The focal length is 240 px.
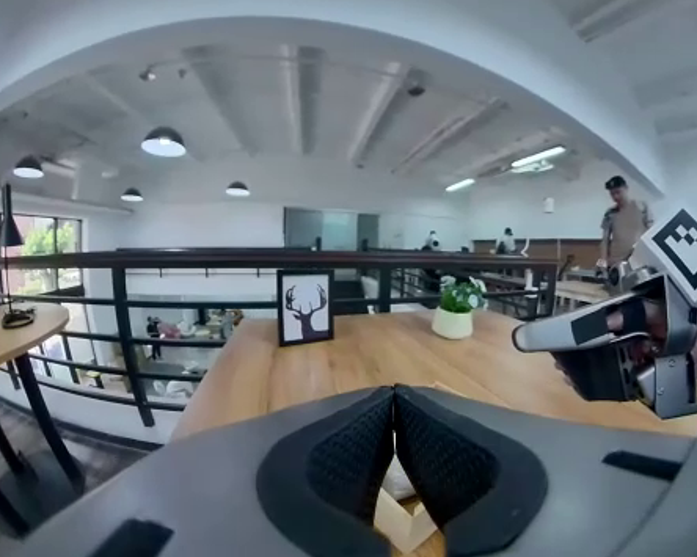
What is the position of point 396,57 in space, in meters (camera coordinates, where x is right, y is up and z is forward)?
(0.228, 1.270, 1.037)

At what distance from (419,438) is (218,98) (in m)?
4.918

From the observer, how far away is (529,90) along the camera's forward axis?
103.2 cm

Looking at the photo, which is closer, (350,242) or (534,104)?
(534,104)

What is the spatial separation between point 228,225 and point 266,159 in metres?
1.859

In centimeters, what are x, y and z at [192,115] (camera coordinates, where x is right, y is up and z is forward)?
(-295.4, 289.0, 352.4)

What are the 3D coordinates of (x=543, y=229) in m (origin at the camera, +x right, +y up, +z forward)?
(4.117, 1.019, 3.996)

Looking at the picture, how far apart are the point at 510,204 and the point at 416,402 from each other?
6178 millimetres

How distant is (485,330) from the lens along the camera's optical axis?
701 mm

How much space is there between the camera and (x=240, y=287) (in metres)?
5.819

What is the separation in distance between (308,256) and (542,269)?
150.1cm

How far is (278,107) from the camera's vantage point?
3.800 m

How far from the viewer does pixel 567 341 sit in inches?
4.79

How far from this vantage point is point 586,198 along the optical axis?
315.0cm

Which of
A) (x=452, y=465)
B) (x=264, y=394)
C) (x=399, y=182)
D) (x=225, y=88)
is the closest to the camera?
(x=452, y=465)

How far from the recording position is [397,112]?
11.825ft

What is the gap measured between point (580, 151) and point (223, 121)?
6.800m

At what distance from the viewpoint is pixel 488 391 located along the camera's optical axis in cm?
38.5

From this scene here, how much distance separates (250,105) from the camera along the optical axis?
3.698m

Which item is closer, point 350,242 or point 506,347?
point 506,347

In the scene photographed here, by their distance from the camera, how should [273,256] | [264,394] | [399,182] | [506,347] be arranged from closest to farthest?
[264,394]
[506,347]
[273,256]
[399,182]

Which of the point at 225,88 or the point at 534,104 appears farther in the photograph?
the point at 225,88

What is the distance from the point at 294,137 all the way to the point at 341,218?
2333 mm
